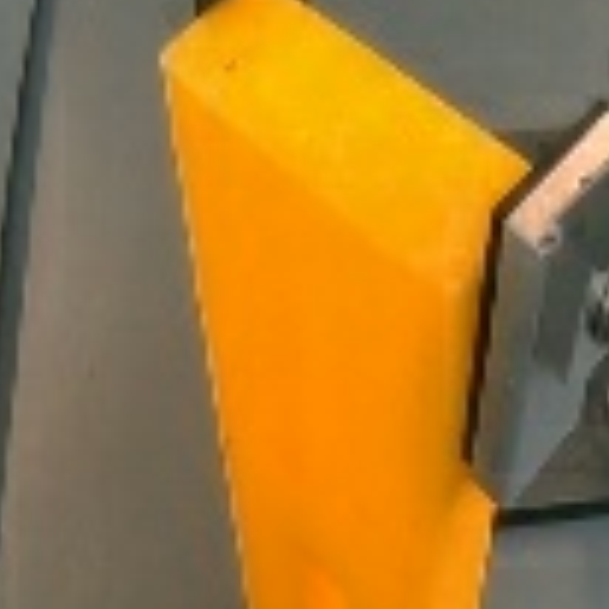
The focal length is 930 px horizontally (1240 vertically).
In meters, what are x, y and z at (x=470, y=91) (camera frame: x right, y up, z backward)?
(0.063, 0.060, -0.362)

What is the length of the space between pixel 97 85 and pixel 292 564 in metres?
0.219

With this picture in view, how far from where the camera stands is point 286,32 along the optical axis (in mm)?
139

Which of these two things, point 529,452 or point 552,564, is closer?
point 529,452

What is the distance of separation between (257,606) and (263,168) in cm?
11.2

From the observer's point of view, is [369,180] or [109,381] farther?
[109,381]

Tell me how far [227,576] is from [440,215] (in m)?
0.159

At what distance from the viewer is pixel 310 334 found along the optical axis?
14.3 cm

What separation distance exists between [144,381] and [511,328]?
195 mm

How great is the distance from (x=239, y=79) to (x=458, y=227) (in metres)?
0.037

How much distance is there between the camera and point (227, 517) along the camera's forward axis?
26.9 centimetres

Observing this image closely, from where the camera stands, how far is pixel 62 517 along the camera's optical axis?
272mm

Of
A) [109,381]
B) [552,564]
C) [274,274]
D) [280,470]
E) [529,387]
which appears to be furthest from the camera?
[109,381]

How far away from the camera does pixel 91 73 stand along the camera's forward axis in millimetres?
376

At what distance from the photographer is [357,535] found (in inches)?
6.46

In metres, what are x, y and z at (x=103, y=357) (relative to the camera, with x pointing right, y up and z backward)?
(-0.065, -0.014, -0.303)

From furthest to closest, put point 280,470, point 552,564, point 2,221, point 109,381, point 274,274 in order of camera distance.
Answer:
point 2,221 → point 109,381 → point 552,564 → point 280,470 → point 274,274

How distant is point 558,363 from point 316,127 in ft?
0.134

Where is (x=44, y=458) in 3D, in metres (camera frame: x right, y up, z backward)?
(-0.080, -0.036, -0.283)

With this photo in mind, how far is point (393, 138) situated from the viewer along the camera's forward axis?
0.128 m

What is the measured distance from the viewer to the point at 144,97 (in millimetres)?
367

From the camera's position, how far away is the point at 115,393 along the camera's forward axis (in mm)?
295
